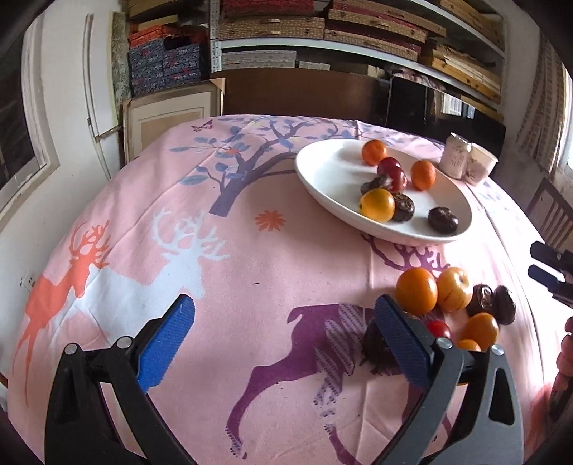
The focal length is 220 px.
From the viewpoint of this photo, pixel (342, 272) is 18.8 cm away.
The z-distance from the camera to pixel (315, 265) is 19.3 cm.
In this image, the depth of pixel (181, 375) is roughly 11.7 cm.
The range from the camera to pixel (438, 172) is 29.2 cm.
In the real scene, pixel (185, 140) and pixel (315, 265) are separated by 40.1 cm, point to point.
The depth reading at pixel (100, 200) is 23.6 cm.
